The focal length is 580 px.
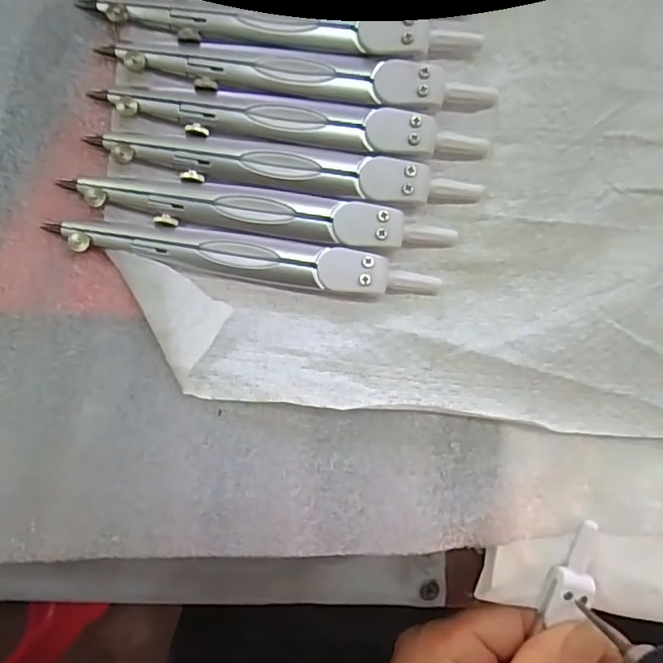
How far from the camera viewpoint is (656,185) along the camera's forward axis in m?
0.20

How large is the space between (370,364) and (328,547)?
59 mm

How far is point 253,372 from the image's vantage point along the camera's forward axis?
0.18 meters

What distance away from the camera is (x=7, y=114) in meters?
0.19

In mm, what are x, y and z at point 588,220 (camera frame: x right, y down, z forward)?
(91, -39, 204)

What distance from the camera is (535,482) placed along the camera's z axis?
201mm

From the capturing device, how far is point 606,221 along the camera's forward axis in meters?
0.21

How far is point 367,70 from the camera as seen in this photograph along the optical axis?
194 millimetres

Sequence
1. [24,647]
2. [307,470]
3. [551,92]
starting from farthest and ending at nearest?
[24,647] → [551,92] → [307,470]

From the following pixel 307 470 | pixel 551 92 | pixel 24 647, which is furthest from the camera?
pixel 24 647

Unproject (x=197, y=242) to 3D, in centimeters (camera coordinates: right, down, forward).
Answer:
(-4.5, -3.0, 19.3)

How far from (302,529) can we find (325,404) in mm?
37

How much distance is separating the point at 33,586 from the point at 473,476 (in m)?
0.15

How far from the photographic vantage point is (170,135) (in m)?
0.19

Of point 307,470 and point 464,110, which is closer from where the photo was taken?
point 307,470

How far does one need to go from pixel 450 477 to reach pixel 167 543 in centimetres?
9.2

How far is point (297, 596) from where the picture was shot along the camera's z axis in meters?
0.20

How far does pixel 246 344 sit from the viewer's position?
0.19m

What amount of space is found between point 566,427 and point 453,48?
137mm

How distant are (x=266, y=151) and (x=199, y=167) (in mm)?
23

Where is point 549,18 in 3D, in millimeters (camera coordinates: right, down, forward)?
(74, -107, 198)

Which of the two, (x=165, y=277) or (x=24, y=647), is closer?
(x=165, y=277)

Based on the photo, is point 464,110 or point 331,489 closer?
point 331,489
